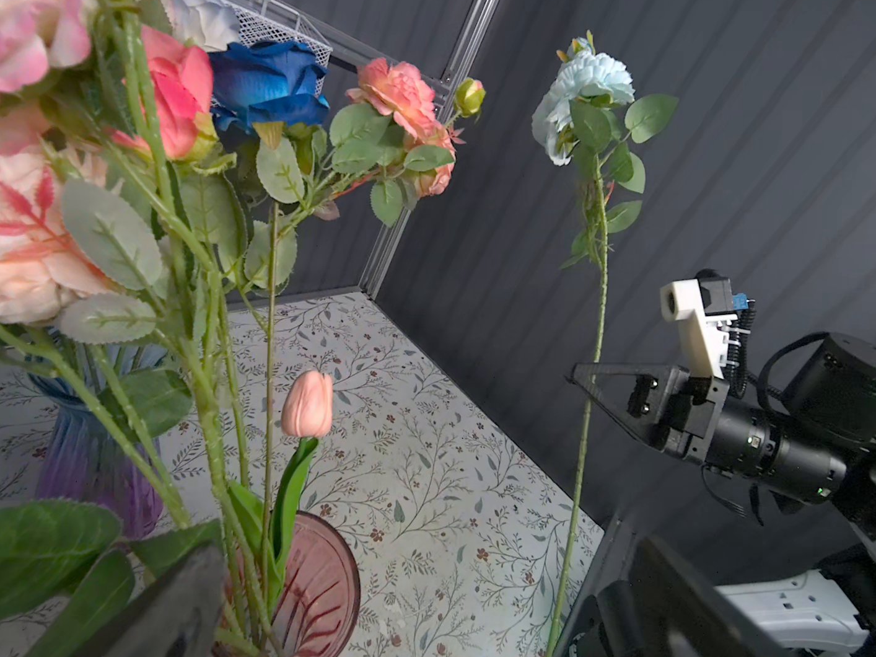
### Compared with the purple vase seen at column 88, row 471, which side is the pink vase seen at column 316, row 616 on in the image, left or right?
Right.

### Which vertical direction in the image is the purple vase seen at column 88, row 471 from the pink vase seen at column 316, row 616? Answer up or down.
Up.

